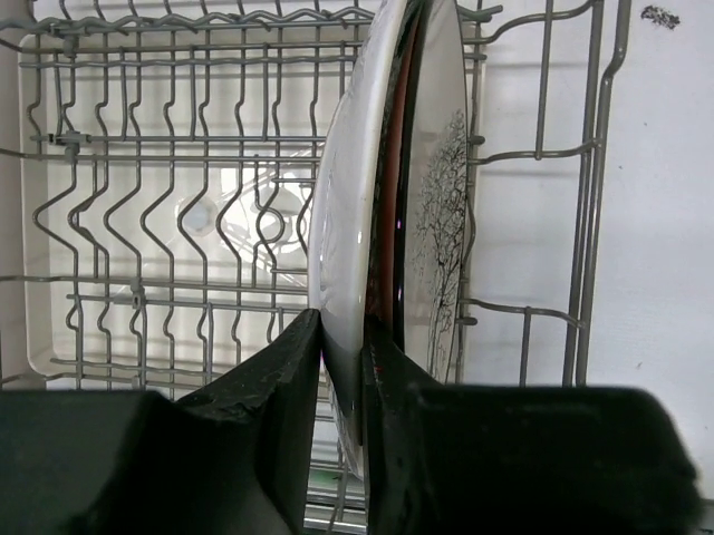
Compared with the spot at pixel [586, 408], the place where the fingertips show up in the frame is higher.
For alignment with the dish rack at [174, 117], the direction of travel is left.
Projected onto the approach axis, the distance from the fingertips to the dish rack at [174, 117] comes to 23 cm.
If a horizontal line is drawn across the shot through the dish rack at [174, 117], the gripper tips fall below it.
